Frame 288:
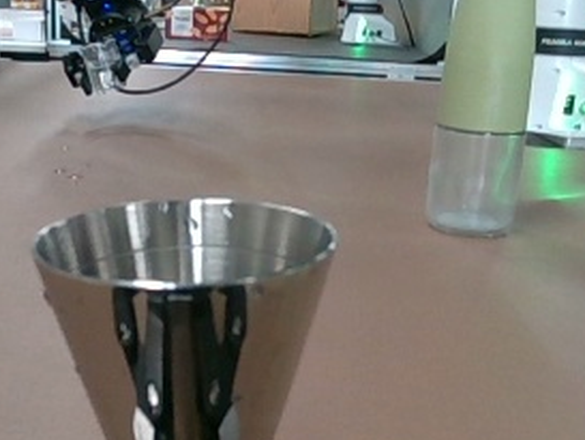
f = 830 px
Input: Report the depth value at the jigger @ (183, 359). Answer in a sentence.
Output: The estimated depth of the jigger @ (183, 359) from the camera is 110 mm.
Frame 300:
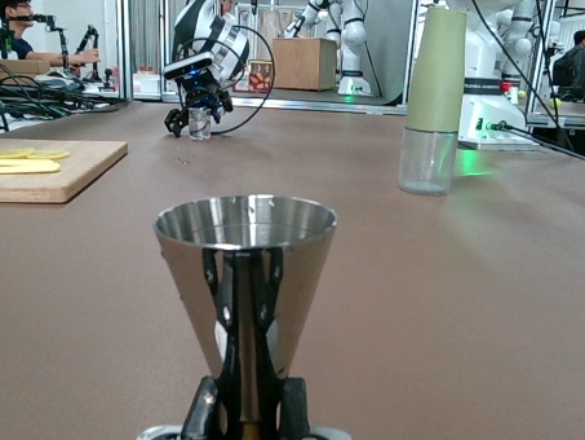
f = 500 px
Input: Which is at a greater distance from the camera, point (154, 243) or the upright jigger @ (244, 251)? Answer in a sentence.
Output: Of point (154, 243) and the upright jigger @ (244, 251), the one sitting further away is point (154, 243).
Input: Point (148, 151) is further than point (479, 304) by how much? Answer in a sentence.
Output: The front-to-back separation from point (479, 304) back to point (148, 151) is 524 mm.
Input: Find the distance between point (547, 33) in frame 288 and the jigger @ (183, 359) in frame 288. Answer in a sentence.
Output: The actual distance between point (547, 33) in frame 288 and the jigger @ (183, 359) in frame 288 is close to 1102 mm.
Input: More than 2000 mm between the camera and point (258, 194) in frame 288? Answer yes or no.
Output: No
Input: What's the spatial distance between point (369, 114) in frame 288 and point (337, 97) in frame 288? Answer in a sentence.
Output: The estimated distance from point (337, 97) in frame 288 to point (369, 114) in frame 288 is 208 mm.
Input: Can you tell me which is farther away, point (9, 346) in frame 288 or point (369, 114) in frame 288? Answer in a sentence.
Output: Comparing point (9, 346) in frame 288 with point (369, 114) in frame 288, the object at greater depth is point (369, 114) in frame 288.
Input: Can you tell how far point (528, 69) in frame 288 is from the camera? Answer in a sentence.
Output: Judging by eye, point (528, 69) in frame 288 is 655 mm from the camera.
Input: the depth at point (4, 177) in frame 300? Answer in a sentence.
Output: The estimated depth of point (4, 177) in frame 300 from the camera is 567 mm.
